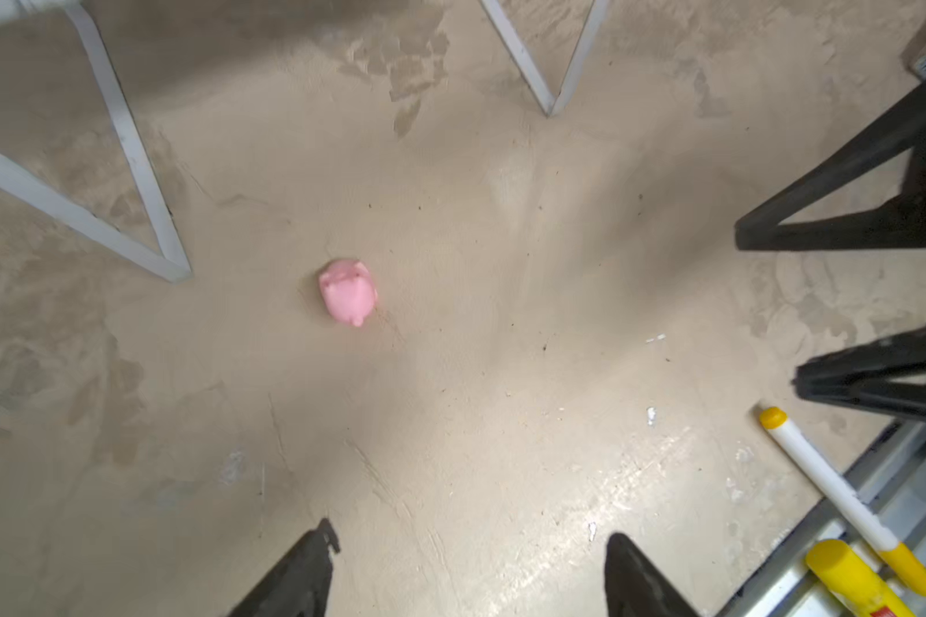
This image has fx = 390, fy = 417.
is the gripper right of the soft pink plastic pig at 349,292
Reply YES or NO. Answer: YES
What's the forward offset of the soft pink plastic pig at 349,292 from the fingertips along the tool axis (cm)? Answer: 14.8 cm ahead.
